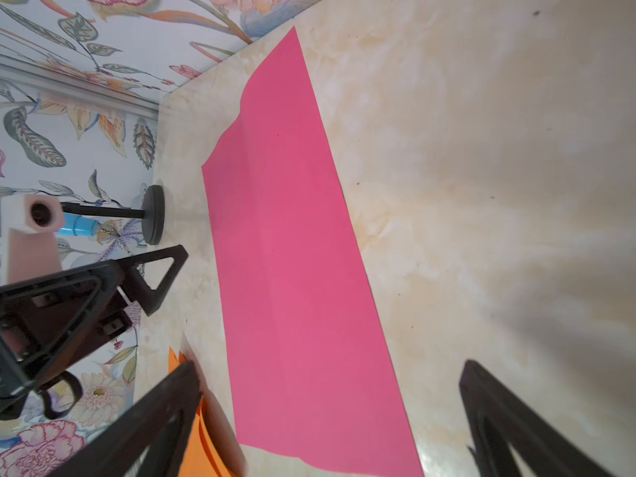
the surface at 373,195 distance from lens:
15.4 cm
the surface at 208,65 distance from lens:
35.3 cm
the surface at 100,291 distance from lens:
19.3 cm
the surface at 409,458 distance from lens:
13.5 cm
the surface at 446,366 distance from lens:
12.2 cm
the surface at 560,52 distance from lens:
9.3 cm
